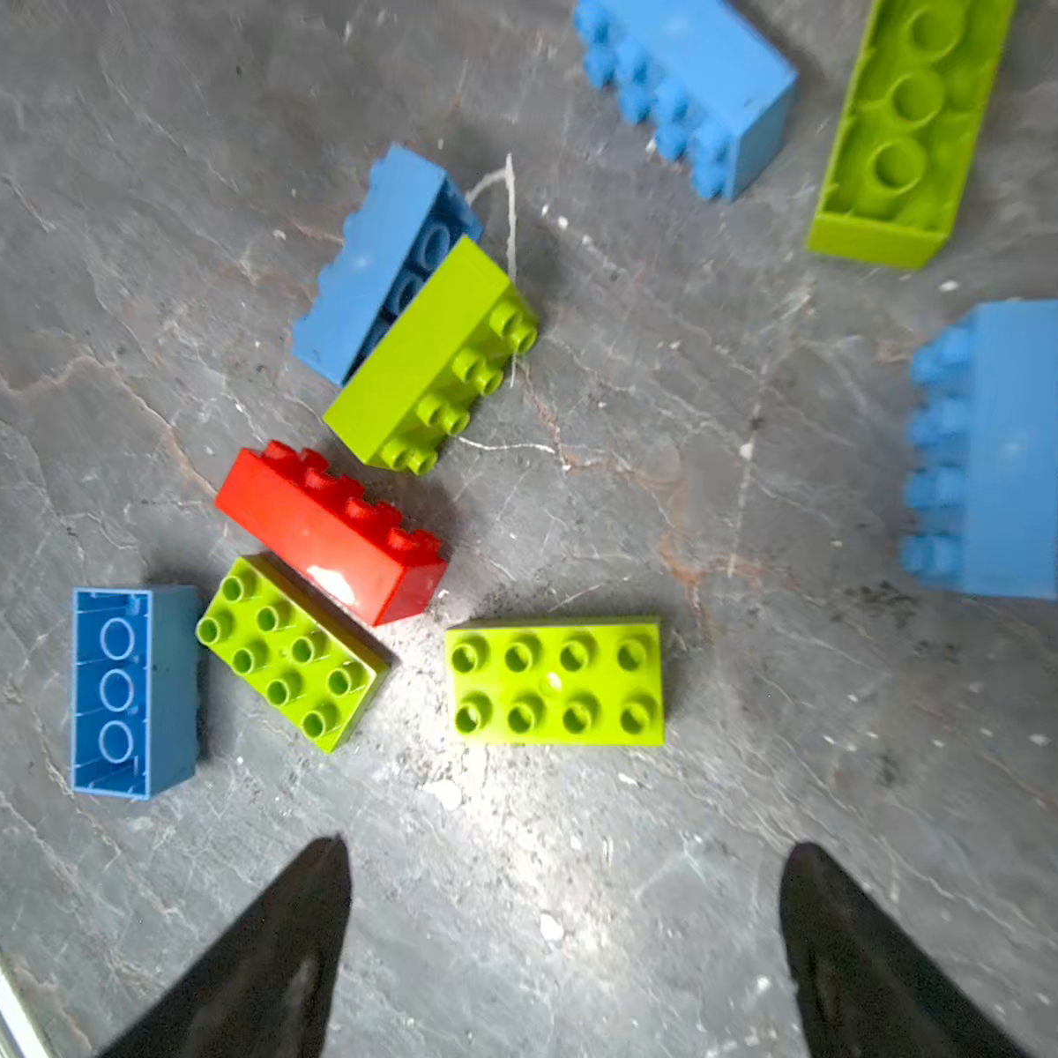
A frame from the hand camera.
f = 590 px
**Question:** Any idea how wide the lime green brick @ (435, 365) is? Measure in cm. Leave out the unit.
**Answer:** 3.2

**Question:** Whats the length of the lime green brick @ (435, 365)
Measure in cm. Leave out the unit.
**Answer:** 6.3

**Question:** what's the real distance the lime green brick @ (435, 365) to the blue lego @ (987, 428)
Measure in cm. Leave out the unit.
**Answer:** 13.9

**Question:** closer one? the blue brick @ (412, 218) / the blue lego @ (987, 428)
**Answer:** blue lego

